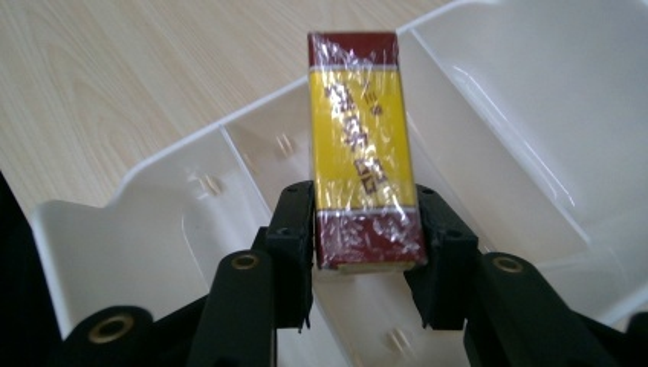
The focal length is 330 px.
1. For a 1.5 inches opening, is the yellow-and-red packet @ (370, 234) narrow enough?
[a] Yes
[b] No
a
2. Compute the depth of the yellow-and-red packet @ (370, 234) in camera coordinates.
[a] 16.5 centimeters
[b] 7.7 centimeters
b
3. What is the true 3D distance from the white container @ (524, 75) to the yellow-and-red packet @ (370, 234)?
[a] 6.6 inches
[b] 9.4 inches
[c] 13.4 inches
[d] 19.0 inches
a
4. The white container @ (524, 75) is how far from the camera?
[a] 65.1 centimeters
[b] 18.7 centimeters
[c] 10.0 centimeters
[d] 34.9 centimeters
b
